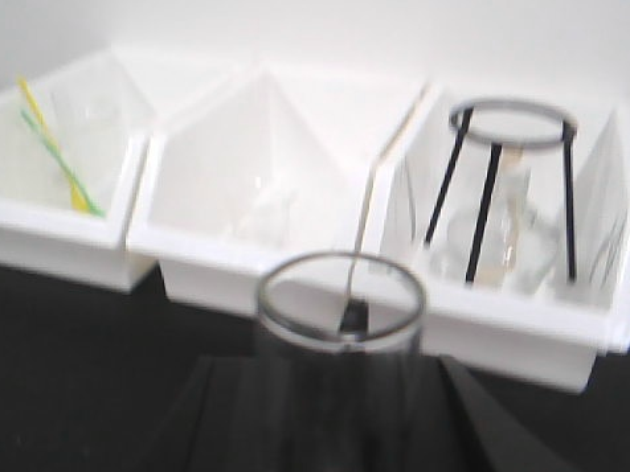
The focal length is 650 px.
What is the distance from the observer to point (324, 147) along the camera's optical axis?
600mm

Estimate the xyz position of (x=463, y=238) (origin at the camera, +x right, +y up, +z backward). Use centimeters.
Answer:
(10.4, -0.2, -45.7)

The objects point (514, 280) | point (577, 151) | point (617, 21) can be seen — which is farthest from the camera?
point (577, 151)

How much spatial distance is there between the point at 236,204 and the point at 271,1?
0.178 meters

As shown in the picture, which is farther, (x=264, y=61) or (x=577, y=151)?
(x=264, y=61)

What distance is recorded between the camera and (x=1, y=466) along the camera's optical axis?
0.348m

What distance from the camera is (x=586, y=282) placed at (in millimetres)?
455

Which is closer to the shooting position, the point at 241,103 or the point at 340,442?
the point at 340,442

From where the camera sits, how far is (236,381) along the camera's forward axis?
4.01 inches

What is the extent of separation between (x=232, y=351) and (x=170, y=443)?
0.347 metres

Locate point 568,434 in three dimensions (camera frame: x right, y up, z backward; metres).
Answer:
(0.142, -0.111, -0.369)

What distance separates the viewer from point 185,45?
612 mm

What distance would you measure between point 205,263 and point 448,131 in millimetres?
237

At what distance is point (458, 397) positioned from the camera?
0.320ft

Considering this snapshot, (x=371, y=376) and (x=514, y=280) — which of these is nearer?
(x=371, y=376)

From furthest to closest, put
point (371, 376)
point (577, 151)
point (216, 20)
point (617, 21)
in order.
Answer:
point (216, 20) → point (577, 151) → point (617, 21) → point (371, 376)

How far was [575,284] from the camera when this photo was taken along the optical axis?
0.486 meters

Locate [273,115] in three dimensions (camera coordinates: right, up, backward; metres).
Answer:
(-0.038, 0.111, -0.599)

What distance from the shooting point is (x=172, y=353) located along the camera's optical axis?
426 mm

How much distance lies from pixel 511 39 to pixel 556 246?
17.4 centimetres

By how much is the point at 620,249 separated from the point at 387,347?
0.322 m

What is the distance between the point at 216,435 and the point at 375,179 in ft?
1.078

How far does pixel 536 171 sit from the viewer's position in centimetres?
46.6
